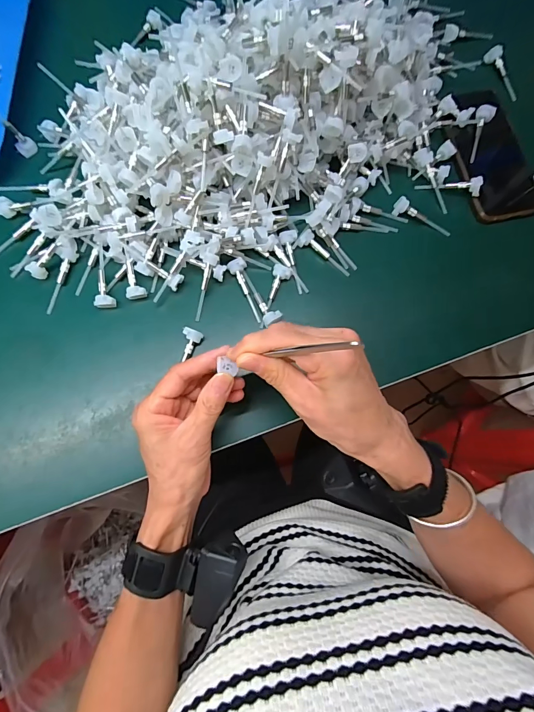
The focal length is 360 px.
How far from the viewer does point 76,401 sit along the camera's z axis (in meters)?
0.330

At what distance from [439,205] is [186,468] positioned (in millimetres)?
375

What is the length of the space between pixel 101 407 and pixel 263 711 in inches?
9.85

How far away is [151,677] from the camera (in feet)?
0.914

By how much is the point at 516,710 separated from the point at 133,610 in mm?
247

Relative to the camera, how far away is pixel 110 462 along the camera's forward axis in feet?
1.055

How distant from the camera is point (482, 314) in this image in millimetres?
379

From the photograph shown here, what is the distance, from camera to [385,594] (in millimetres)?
253

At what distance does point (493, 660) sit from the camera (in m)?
0.202

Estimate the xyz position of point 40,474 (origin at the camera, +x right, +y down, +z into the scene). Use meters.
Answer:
(-0.201, 0.105, 0.318)

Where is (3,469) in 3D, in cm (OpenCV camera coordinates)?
(-23.3, 10.0, 31.8)

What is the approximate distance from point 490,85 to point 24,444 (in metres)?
0.637

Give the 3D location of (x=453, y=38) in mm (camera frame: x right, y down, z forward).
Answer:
(228, -389, 439)

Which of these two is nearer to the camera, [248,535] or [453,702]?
[453,702]

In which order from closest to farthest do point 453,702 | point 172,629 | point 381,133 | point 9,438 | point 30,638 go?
point 453,702
point 172,629
point 9,438
point 381,133
point 30,638

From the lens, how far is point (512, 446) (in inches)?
31.74

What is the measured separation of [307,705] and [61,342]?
333 millimetres

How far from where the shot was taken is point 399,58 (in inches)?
13.47

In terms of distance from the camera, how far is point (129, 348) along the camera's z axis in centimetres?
34.7

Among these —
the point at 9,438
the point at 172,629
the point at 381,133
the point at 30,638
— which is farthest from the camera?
the point at 30,638

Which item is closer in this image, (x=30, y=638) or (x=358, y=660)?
(x=358, y=660)
